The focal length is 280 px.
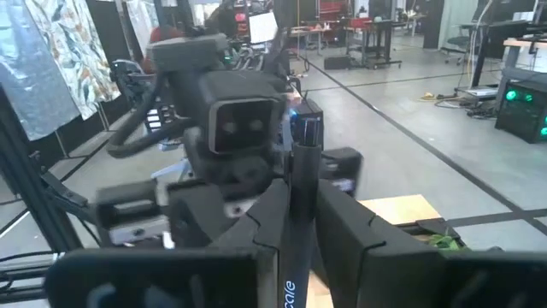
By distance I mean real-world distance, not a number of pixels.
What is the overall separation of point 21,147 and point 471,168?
9.154 feet

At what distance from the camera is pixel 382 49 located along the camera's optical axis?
518.7 cm

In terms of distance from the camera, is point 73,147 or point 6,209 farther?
point 73,147

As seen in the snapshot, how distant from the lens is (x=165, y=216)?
17.4cm

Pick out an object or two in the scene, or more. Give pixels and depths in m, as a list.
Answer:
- black pen (298,213): 0.093 m

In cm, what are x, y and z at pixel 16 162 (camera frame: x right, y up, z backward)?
(-38.3, -1.6, -40.8)

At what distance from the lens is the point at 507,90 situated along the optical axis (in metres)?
2.749

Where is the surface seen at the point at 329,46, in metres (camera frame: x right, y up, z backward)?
(1.076, 2.067, -5.342)

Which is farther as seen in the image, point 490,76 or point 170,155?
point 490,76

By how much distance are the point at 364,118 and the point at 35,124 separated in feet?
11.878

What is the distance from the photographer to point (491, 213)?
5.874ft

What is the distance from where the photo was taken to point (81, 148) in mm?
3316

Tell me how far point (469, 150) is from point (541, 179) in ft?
1.896

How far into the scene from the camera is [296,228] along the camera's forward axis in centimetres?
9.4

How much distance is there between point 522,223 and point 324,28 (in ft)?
14.931

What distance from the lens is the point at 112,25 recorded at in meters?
3.714

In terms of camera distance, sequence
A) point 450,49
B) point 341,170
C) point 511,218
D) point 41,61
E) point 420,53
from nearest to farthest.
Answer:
point 341,170
point 511,218
point 41,61
point 450,49
point 420,53

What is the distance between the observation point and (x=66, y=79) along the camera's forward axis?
10.283 feet
